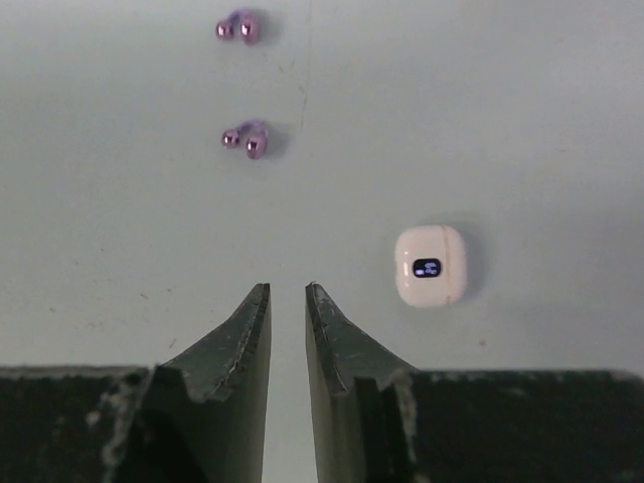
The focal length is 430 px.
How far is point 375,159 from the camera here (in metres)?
0.30

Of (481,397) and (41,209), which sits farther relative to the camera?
(41,209)

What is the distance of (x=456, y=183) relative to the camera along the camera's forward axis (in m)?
0.31

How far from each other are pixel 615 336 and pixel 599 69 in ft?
0.61

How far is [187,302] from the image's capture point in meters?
0.29

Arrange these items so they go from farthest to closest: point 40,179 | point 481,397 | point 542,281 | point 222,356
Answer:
point 542,281, point 40,179, point 222,356, point 481,397

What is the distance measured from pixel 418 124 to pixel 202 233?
16.5cm

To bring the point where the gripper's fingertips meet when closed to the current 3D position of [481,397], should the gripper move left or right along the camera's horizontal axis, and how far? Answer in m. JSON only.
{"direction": "right", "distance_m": 0.024}

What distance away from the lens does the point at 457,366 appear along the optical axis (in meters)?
0.31

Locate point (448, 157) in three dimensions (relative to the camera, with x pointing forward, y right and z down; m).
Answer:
(0.305, 0.086, -0.058)

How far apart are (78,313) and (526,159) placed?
0.33 meters

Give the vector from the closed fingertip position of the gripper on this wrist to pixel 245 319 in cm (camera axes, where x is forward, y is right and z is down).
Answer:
(-4.3, -0.7, 0.2)

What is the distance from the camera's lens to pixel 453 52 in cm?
30.5

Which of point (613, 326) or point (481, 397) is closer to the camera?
point (481, 397)

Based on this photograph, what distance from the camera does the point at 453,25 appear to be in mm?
305

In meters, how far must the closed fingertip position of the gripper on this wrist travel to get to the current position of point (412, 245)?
0.15

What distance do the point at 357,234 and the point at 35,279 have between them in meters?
0.22

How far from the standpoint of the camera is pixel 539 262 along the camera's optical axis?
1.023 feet

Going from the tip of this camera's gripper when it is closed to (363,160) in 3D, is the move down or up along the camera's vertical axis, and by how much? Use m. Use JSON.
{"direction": "up", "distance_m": 0.073}

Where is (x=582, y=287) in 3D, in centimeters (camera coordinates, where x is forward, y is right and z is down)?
(31.5, 18.1, 3.2)

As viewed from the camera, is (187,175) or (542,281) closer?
(187,175)

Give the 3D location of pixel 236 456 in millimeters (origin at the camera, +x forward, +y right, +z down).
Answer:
(62, -13, 32)

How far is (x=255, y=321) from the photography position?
0.10 metres

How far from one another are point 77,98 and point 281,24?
146 millimetres

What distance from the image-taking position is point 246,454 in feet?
0.22

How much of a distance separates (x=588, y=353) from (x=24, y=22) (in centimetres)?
45.0

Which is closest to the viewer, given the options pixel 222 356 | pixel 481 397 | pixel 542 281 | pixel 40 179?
pixel 481 397
